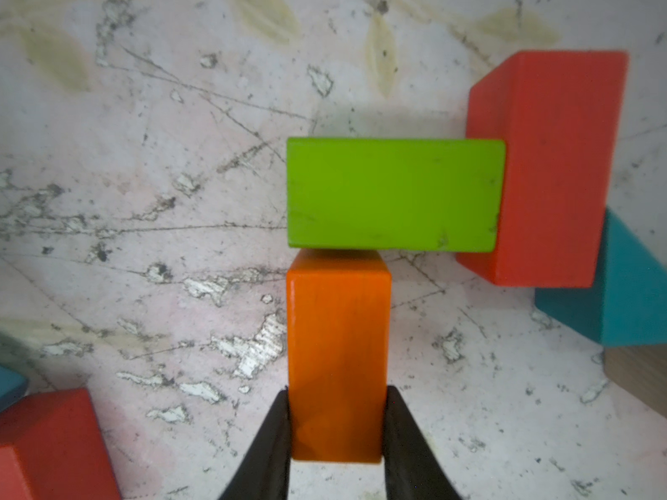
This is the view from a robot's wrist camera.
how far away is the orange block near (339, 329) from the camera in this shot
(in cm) 8.2 cm.
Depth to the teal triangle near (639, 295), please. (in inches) 3.3 in.
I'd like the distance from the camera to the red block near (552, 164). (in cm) 7.7 cm.
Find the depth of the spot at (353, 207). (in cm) 8.1 cm.
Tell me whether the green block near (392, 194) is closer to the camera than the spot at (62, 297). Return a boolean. True
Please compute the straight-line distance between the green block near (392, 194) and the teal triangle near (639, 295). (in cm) 7.8 cm.
